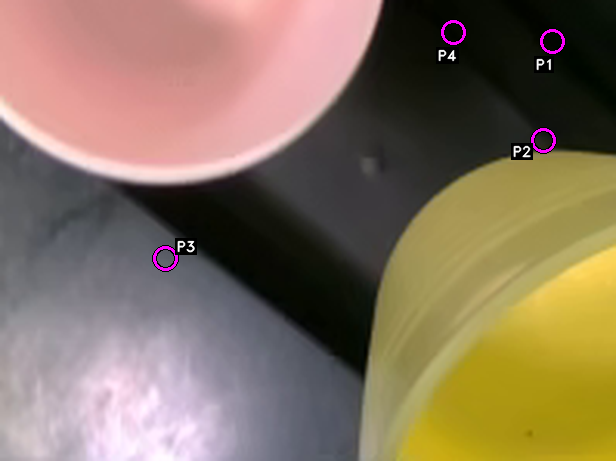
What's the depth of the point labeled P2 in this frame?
Roughly 0.273 metres.
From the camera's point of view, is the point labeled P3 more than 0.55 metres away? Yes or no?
No.
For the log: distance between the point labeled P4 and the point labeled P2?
Roughly 0.039 metres.
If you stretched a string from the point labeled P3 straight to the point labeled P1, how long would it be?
Roughly 0.119 metres.
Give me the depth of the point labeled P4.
Roughly 0.265 metres.
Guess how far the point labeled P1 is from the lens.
Roughly 0.271 metres.
